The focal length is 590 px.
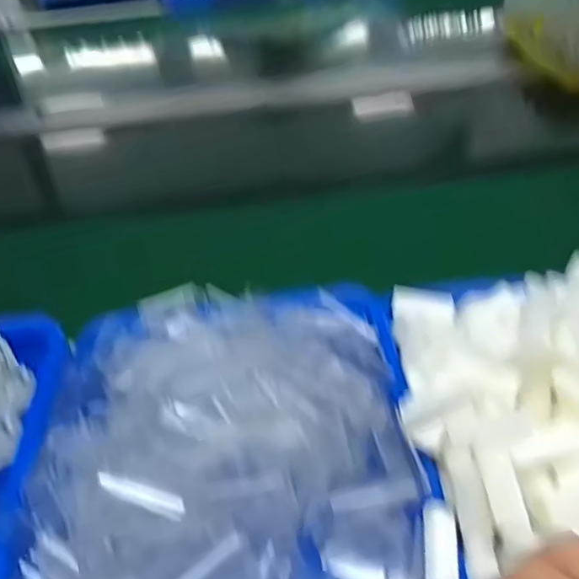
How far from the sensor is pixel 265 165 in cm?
127.5

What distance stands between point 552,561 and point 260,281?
1.08 meters

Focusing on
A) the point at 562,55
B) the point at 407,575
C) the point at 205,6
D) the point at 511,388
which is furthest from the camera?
the point at 205,6

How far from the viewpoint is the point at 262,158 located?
1.27 meters

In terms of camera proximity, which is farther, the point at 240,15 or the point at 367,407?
the point at 240,15

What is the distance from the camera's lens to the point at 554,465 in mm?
350

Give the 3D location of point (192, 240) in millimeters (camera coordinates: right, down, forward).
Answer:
(-215, -110, 1286)

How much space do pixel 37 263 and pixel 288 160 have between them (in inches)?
21.94

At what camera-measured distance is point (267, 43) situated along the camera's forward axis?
53.27 inches

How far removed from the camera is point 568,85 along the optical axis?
0.76m

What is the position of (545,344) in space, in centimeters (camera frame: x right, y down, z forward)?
(14.9, 3.1, 34.9)

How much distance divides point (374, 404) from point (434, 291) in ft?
2.89

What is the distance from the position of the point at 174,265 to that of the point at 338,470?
97.1 centimetres

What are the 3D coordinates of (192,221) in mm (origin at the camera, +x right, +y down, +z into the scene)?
(-215, -153, 1282)

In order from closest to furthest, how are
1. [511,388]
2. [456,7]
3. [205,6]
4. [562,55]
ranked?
[511,388], [562,55], [205,6], [456,7]

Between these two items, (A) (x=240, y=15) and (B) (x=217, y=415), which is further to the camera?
(A) (x=240, y=15)

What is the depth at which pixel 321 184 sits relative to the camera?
1.27m

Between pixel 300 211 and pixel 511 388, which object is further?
pixel 300 211

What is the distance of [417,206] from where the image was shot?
1203mm

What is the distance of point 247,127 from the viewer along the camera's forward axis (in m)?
1.25

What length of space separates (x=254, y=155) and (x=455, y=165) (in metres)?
0.42

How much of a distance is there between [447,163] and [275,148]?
365 millimetres

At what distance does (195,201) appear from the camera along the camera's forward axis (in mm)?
1277
